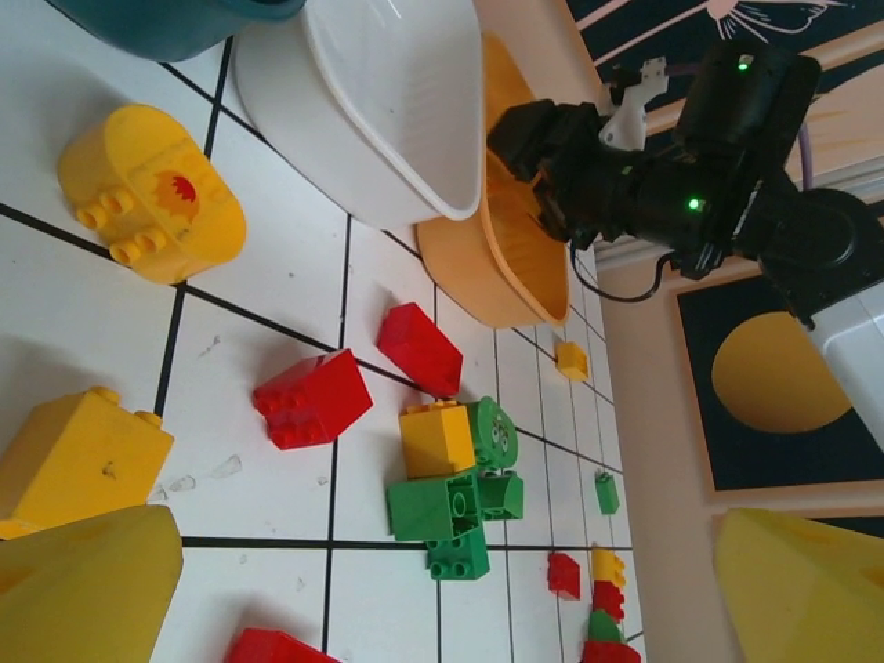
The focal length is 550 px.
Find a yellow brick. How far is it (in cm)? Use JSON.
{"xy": [437, 438], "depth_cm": 32.6}
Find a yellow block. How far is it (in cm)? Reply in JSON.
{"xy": [84, 459], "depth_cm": 15.3}
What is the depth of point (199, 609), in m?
0.204
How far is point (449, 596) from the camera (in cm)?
34.6
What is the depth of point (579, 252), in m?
0.832
